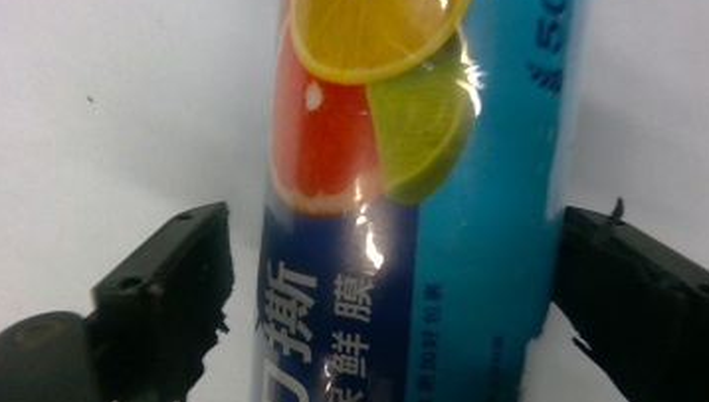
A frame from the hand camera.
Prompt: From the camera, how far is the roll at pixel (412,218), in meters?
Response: 0.063 meters

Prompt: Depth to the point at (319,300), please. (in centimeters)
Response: 6.8 centimeters

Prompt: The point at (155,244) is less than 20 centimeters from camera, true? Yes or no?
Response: yes

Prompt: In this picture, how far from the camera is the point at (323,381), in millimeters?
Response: 68 millimeters

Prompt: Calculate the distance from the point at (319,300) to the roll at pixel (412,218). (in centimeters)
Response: 2.0 centimeters

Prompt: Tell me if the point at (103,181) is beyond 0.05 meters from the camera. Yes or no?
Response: yes

